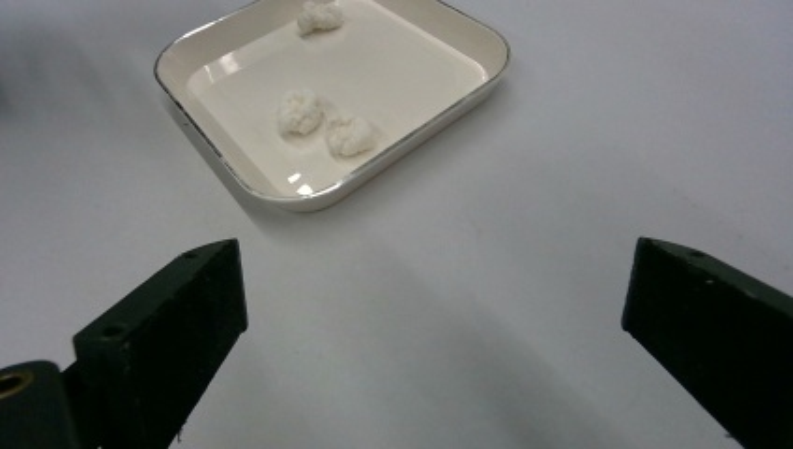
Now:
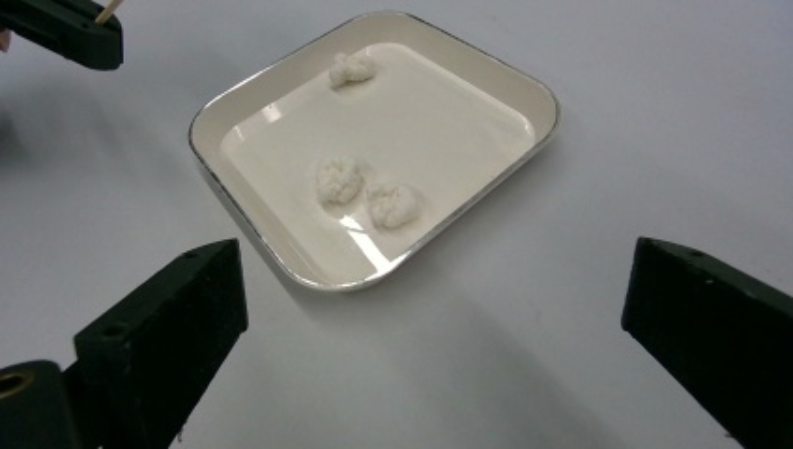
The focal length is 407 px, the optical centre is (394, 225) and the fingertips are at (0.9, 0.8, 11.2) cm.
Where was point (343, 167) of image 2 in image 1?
[304, 99]
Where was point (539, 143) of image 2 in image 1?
[489, 81]
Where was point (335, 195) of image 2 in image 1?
[295, 125]
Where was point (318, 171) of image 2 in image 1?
[280, 103]
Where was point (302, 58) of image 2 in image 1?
[272, 4]
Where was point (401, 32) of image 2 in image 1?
out of view
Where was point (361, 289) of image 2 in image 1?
[314, 207]
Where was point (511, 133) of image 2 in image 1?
[465, 77]
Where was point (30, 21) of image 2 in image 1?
out of view
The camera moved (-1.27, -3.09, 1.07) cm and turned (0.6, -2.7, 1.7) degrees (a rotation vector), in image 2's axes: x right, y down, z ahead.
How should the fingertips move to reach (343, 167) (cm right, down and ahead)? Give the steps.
Same point in image 1: (304, 99)
Lens distortion: small
Without the rotation = (304, 99) rotated by (-0.6, 2.7, -1.7) degrees = (321, 107)
Shift in y = 107 - 167 = -60 px
Pixels from centre = 107 - 225 = -118 px
Depth = (focal length * move down - pixels from centre * move ahead) / shift = (407 * (-3.09) - (-118) * 1.07) / (-60) = (-1257.63 - (-126.26)) / (-60) = -1131.37 / (-60) = 18.9 cm
Right of the camera = (x - centre x) * depth / focal length = (343 - 394) * 18.9 / 407 = -2.4 cm
Down from the camera = (y - centre y) * depth / focal length = (167 - 225) * 18.9 / 407 = -2.7 cm
From the fingertips = (right, down, depth) - fingertips = (-2.4, -2.7, 18.9) - (0.9, 0.8, 11.2) = (-3.3, -3.5, 7.7) cm
Between the fingers? no
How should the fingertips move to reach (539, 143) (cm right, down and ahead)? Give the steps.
Same point in image 1: (489, 81)
Lens distortion: small
Without the rotation = (489, 81) rotated by (-0.6, 2.7, -1.7) degrees = (505, 81)
Shift in y = 81 - 143 = -62 px
Pixels from centre = 81 - 225 = -144 px
Depth = (focal length * move down - pixels from centre * move ahead) / shift = (407 * (-3.09) - (-144) * 1.07) / (-62) = (-1257.63 - (-154.08)) / (-62) = -1103.55 / (-62) = 17.8 cm
Right of the camera = (x - centre x) * depth / focal length = (539 - 394) * 17.8 / 407 = 6.3 cm
Down from the camera = (y - centre y) * depth / focal length = (143 - 225) * 17.8 / 407 = -3.6 cm
From the fingertips = (right, down, depth) - fingertips = (6.3, -3.6, 17.8) - (0.9, 0.8, 11.2) = (5.4, -4.4, 6.6) cm
Between the fingers? no
